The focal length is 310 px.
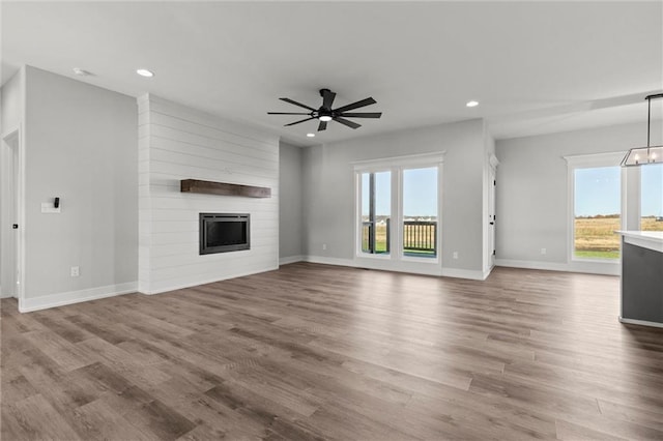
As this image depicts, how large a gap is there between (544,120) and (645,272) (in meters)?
3.38

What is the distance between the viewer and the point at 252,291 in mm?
4547

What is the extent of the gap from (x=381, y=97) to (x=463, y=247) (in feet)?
9.96

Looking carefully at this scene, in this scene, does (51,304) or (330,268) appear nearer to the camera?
(51,304)

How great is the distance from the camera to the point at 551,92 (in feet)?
13.9

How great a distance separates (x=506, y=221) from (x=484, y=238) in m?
1.87

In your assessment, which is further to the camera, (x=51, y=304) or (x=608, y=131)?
(x=608, y=131)

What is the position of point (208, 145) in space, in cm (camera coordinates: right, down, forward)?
(-209, -128, 524)

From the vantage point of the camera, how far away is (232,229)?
18.5 ft

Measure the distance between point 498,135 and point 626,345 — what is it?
16.3 feet

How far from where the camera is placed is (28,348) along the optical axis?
2559mm

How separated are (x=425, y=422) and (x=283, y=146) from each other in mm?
6553

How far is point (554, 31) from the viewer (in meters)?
2.82

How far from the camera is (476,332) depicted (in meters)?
2.89

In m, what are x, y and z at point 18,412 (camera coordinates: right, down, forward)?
(-1.74, 1.06, 1.71)

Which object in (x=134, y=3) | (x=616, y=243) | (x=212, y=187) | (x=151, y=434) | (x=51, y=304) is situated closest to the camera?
(x=151, y=434)

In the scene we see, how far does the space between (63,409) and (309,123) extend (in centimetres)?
508

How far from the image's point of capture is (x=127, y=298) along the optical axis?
4125mm

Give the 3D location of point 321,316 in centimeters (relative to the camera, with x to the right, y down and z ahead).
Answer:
(-11, 105, 339)

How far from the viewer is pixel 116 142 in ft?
14.3

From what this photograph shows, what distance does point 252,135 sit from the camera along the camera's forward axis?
600 centimetres

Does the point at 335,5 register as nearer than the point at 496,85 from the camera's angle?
Yes

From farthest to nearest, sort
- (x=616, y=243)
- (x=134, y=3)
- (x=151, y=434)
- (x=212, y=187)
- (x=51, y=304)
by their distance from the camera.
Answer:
1. (x=616, y=243)
2. (x=212, y=187)
3. (x=51, y=304)
4. (x=134, y=3)
5. (x=151, y=434)
